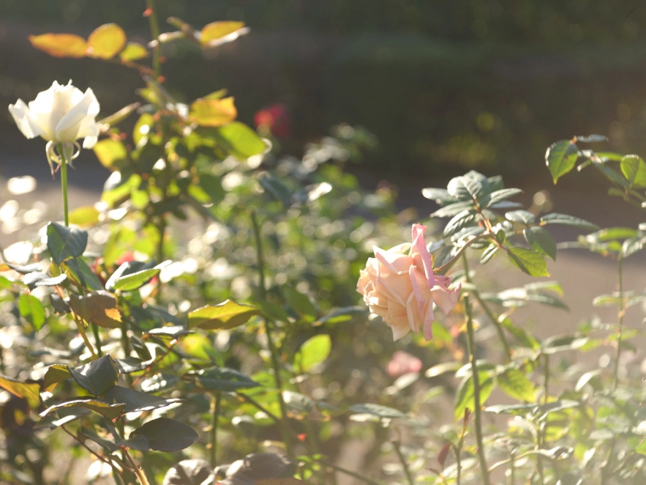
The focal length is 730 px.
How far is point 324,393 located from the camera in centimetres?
200

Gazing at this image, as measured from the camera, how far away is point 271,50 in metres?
7.07

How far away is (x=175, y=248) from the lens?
2.03m

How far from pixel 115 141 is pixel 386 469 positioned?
2.74ft

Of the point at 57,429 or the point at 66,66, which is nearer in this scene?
the point at 57,429

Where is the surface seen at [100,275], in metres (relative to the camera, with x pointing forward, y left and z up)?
(1.06, 0.33, -0.05)

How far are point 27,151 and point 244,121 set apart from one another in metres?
2.31

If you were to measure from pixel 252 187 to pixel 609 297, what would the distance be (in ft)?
3.78

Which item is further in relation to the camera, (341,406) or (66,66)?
(66,66)

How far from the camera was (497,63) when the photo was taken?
639 cm

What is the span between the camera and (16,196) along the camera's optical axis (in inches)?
198

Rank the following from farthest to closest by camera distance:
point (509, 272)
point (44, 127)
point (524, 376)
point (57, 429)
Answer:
1. point (509, 272)
2. point (57, 429)
3. point (524, 376)
4. point (44, 127)

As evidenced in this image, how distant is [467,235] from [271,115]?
176 centimetres

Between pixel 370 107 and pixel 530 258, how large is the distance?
5.75 meters

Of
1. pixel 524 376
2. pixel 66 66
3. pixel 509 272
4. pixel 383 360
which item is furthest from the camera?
pixel 66 66

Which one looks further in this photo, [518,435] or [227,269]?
[227,269]

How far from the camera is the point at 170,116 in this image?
1229mm

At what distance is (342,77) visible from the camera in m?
6.59

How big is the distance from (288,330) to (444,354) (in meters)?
1.09

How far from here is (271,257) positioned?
2215mm

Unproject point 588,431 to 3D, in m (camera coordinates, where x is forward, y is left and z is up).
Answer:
(1.19, -0.42, -0.30)

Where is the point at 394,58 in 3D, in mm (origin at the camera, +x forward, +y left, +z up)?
(6360, -624, 1605)

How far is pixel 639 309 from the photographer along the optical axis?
135 inches
